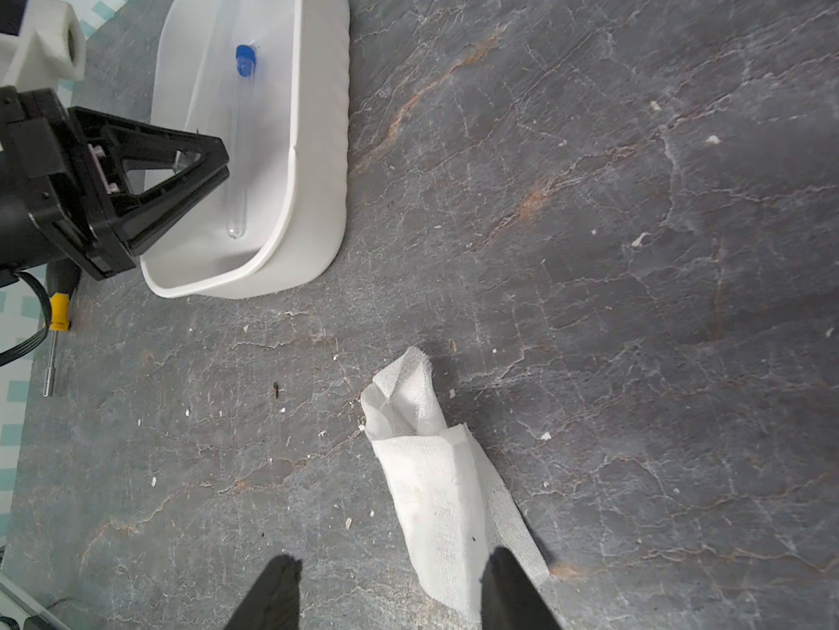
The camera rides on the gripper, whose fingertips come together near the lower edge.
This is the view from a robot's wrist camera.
<question>In a straight line, how far is the white gauze cloth seen at x=456, y=511 from the fingertips? Tell me briefly.</question>
<answer>Around 0.105 m to the white gauze cloth seen at x=456, y=511.</answer>
